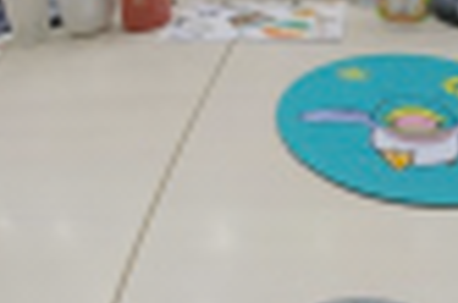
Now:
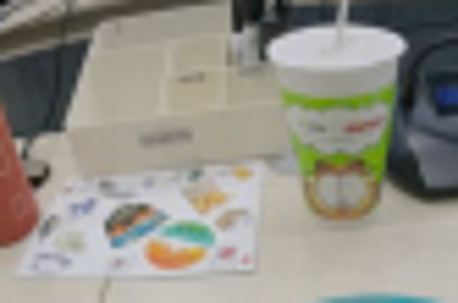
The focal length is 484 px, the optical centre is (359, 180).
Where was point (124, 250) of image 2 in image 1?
[244, 30]
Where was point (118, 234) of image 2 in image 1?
[239, 24]
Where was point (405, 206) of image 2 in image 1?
[443, 28]
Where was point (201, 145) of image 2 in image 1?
out of view
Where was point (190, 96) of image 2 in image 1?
out of view
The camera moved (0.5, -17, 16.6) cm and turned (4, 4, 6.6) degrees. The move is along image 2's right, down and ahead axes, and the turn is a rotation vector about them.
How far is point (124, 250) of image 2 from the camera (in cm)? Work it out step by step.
Same point in image 1: (244, 30)
Lens distortion: too large to triangulate
Depth ≈ 34.8 cm
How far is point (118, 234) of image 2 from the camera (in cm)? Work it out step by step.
Same point in image 1: (239, 24)
Lens distortion: too large to triangulate
Depth ≈ 36.4 cm
